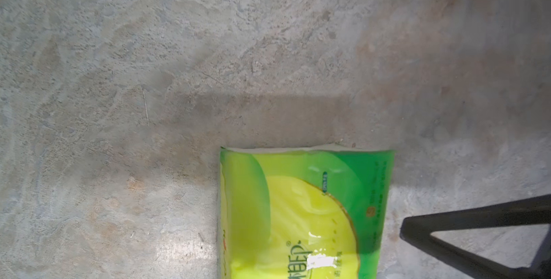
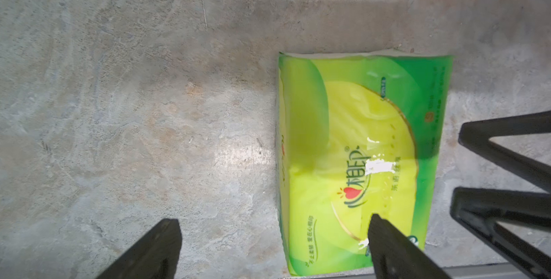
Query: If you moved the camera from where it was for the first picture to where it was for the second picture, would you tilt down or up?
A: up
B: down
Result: B
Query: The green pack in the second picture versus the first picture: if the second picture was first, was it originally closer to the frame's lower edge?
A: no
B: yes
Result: A
